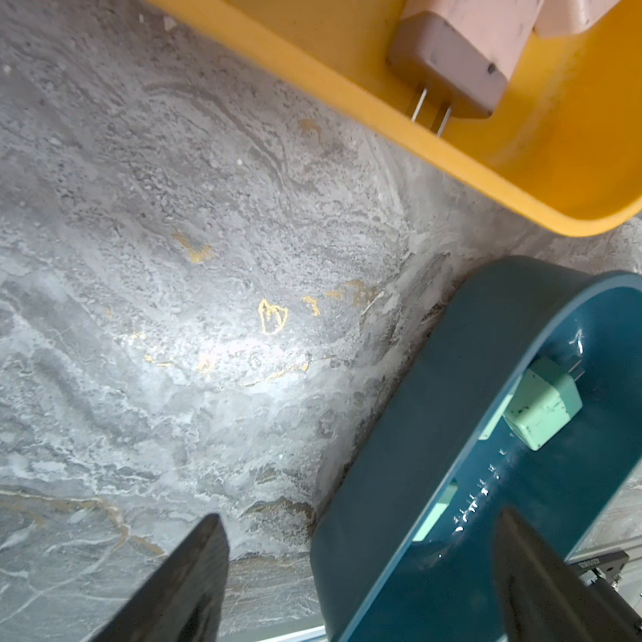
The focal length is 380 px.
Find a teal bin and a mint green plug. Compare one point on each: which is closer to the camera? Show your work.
Teal bin: pixel (398, 588), depth: about 26.6 cm
Mint green plug: pixel (546, 401), depth: about 23.7 cm
Compare the depths: 23.7 < 26.6
Closer: mint green plug
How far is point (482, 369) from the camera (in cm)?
16.5
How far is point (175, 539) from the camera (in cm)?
19.3
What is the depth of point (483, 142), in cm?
17.2
